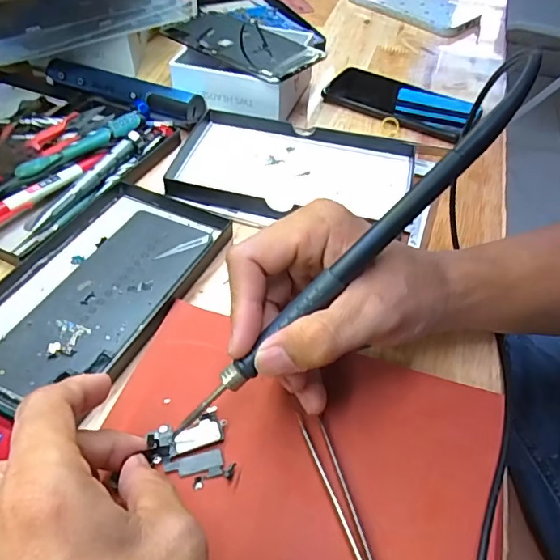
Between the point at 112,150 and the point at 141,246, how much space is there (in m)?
0.090

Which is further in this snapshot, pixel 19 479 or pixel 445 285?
pixel 445 285

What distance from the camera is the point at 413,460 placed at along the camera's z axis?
24.9cm

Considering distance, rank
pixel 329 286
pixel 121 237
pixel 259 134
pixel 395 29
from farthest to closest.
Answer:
1. pixel 395 29
2. pixel 259 134
3. pixel 121 237
4. pixel 329 286

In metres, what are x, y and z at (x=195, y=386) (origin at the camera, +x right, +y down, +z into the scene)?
(-0.046, 0.058, 0.271)

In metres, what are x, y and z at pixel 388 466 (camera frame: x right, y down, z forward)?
(0.054, 0.092, 0.248)

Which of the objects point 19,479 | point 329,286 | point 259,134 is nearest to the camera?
point 19,479

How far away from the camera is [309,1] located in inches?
24.97

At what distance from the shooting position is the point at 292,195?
456 mm

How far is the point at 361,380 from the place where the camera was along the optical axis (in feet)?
0.891

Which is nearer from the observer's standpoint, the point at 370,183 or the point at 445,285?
the point at 445,285

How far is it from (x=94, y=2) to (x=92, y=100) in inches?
3.77

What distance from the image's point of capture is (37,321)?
0.297 m

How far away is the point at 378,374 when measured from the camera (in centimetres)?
27.5

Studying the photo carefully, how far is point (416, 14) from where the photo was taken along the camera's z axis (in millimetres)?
599

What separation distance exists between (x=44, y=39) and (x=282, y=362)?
37.6 centimetres

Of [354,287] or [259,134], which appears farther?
[259,134]

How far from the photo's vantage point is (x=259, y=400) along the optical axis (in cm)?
26.2

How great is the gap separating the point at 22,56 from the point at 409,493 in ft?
1.452

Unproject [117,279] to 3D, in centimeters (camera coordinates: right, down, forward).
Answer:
(-10.4, 0.0, 32.1)

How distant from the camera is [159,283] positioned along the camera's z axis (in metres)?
0.320

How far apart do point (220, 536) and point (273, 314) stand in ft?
0.338

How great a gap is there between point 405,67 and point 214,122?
23.2 cm
